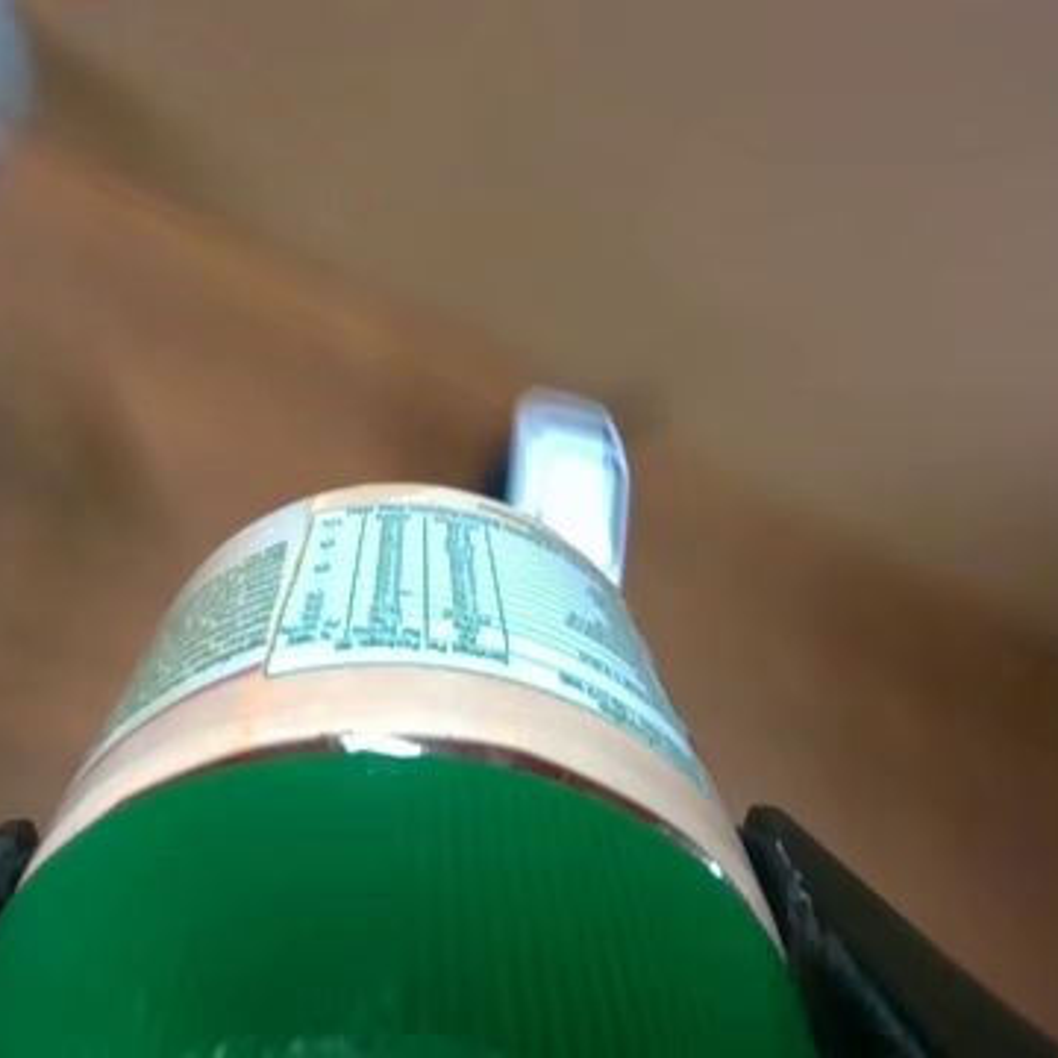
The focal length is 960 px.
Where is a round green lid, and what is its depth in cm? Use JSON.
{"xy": [321, 900], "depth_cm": 5.9}
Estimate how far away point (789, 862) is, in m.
0.076
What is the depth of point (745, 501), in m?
0.856
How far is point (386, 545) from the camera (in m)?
0.098
